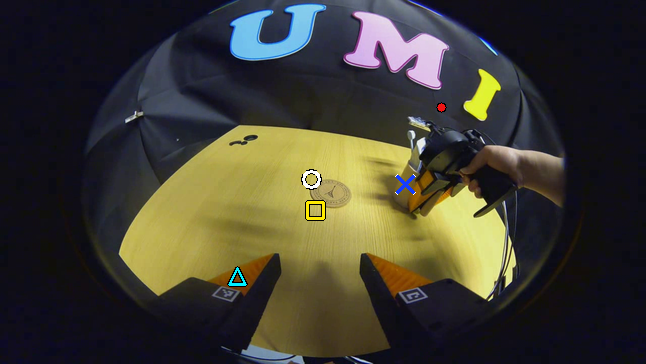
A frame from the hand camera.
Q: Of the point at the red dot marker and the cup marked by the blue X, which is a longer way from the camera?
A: the point at the red dot marker
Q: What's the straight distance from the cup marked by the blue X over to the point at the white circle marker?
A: 21.6 cm
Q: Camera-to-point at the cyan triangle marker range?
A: 9.1 cm
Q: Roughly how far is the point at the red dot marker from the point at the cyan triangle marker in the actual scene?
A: 72.5 cm
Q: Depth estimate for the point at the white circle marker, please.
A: 37.7 cm
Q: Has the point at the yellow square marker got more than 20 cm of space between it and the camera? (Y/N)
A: Y
